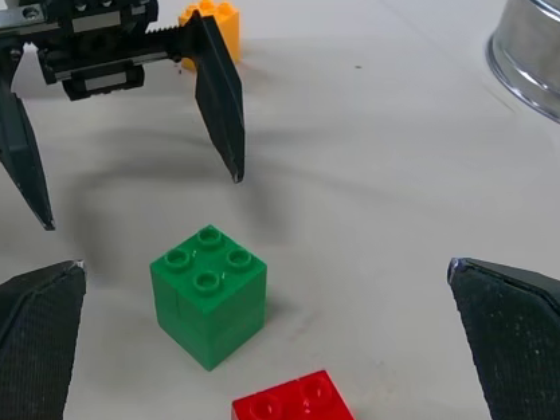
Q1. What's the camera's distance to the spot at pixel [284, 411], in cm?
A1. 15.4

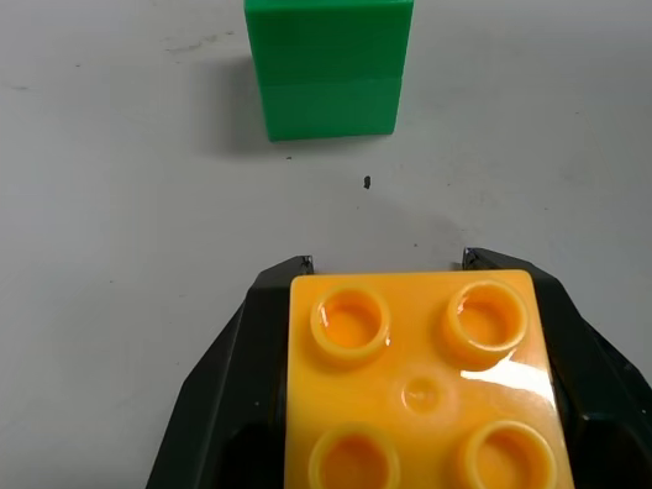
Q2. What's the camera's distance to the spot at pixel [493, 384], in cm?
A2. 6.2

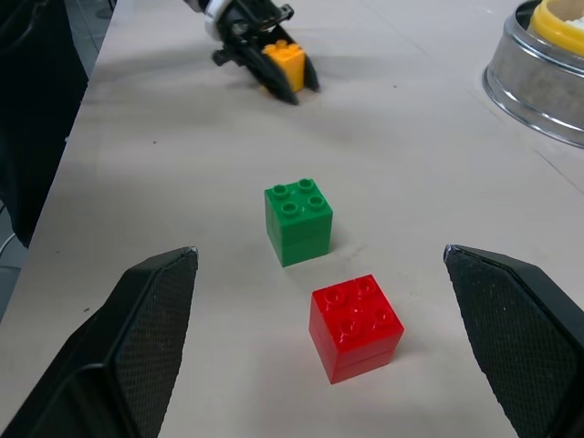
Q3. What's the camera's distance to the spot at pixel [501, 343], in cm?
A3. 7.6

